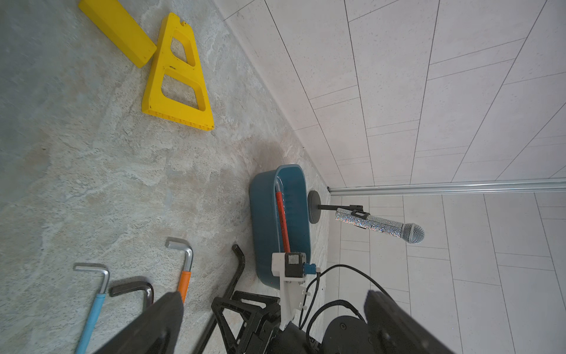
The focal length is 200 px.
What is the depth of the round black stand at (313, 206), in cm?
65.5
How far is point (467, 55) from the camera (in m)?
0.360
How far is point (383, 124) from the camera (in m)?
0.547
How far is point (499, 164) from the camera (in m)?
0.612
